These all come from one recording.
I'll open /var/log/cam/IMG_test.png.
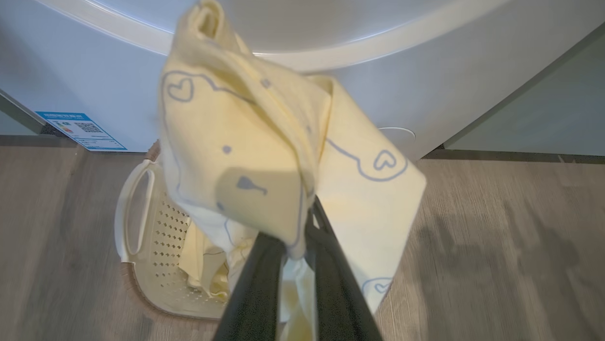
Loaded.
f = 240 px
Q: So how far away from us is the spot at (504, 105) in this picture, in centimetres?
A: about 29.6 cm
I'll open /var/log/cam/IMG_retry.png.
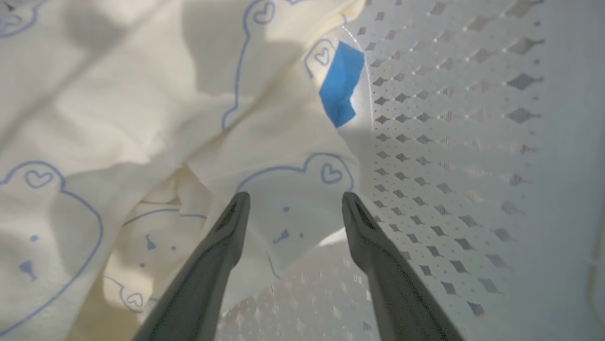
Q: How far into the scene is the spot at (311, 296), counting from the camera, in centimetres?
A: about 14.9 cm
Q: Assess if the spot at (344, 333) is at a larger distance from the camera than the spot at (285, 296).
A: no
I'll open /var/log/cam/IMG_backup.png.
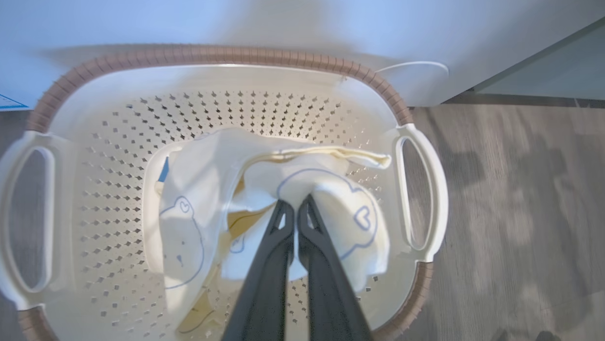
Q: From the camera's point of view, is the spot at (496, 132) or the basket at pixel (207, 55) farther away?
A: the spot at (496, 132)
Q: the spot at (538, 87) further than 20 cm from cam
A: yes
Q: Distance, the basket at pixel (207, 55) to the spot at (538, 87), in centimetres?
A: about 44.8 cm
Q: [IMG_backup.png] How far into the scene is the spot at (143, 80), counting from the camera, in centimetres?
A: about 19.1 cm
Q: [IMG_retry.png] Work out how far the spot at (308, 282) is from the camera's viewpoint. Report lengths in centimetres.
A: about 15.6 cm
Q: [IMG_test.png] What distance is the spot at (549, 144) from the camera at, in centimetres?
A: about 40.3 cm
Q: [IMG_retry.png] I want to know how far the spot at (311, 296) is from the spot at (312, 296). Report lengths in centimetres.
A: about 0.1 cm
